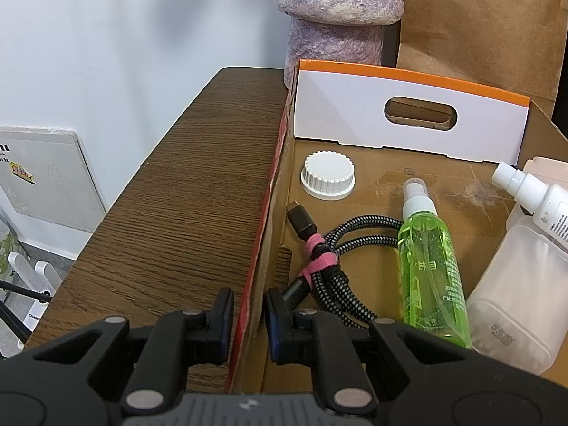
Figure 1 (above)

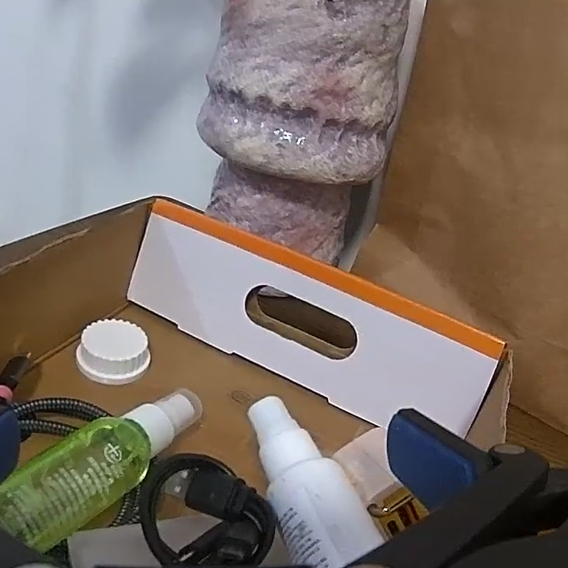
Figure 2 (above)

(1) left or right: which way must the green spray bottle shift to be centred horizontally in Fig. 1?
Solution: left
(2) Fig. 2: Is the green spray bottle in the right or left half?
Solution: left
